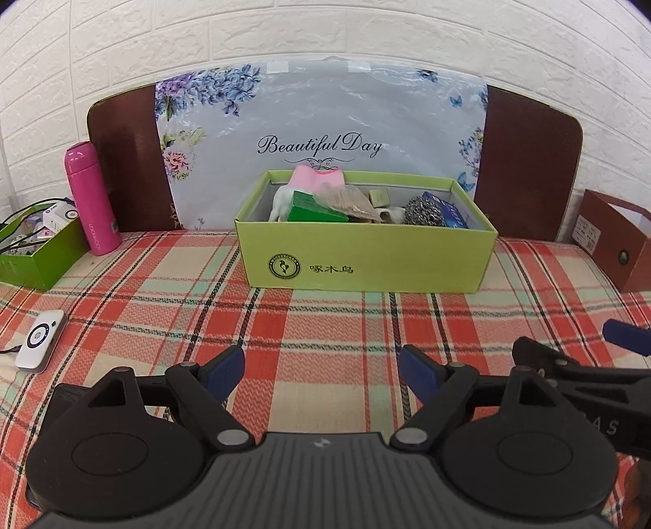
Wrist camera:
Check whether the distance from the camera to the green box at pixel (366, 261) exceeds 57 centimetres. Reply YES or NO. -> NO.
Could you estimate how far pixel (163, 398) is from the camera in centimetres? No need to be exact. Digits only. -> 9
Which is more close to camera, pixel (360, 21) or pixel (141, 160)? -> pixel (360, 21)
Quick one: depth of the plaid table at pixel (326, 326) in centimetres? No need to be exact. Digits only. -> 31
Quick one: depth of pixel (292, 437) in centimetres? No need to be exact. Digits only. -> 6
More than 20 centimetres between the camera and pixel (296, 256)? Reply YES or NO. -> YES.
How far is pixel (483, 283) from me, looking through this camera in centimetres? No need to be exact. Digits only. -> 35
